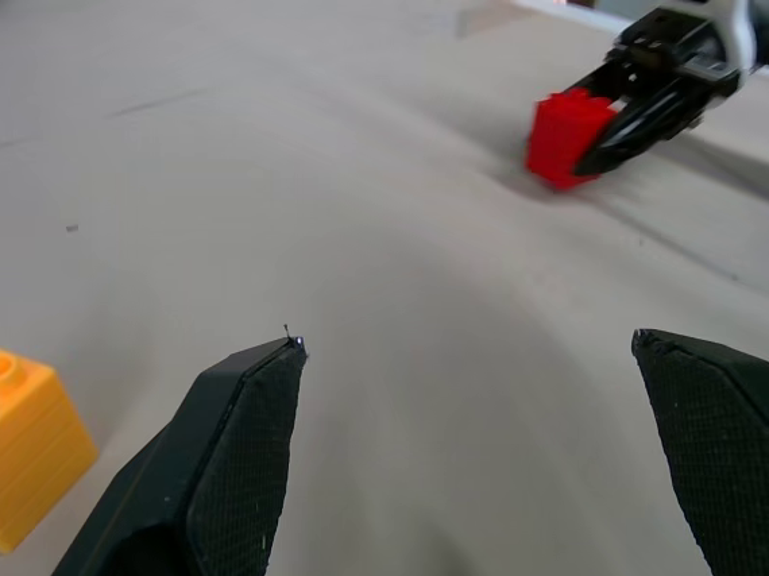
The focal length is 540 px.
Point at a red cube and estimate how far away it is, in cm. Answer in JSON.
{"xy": [568, 138], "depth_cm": 27.3}
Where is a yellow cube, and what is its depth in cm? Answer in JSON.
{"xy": [27, 445], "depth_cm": 13.2}
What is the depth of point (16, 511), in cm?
13.6
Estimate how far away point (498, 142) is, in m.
0.338
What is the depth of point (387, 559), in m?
0.145
